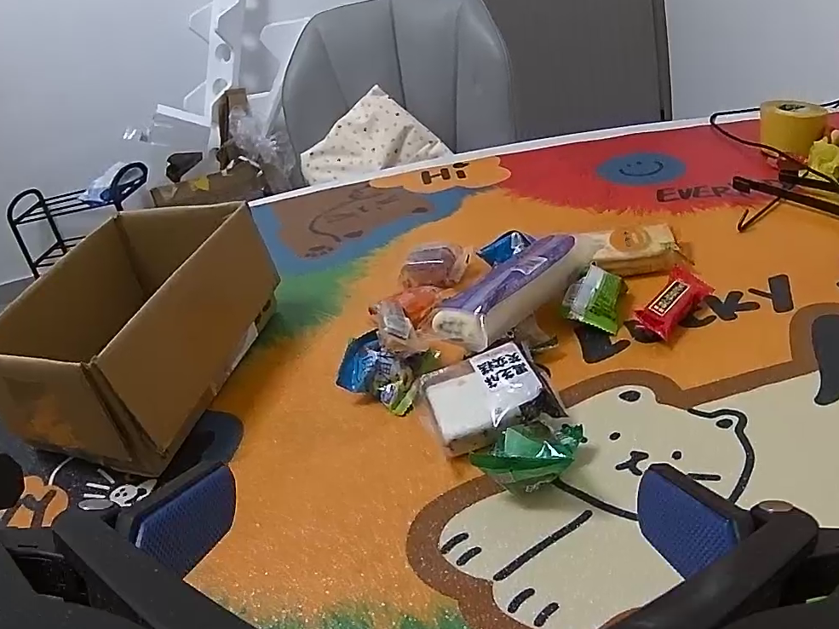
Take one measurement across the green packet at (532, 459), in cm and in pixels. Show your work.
True span ~ 3.2 cm
Opposite edges: (518, 426), (543, 485)
Span in the image = sqrt((543 - 518)**2 + (485 - 426)**2) = 64 px
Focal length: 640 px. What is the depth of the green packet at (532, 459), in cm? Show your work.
Depth = focal length * true span / span in the image = 640 * 3.2 / 64 = 32.0 cm
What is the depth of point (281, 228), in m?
0.68
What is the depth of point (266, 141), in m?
1.94
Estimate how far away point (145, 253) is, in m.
0.54
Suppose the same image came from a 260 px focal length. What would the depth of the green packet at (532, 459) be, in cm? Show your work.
Depth = focal length * true span / span in the image = 260 * 3.2 / 64 = 13.0 cm
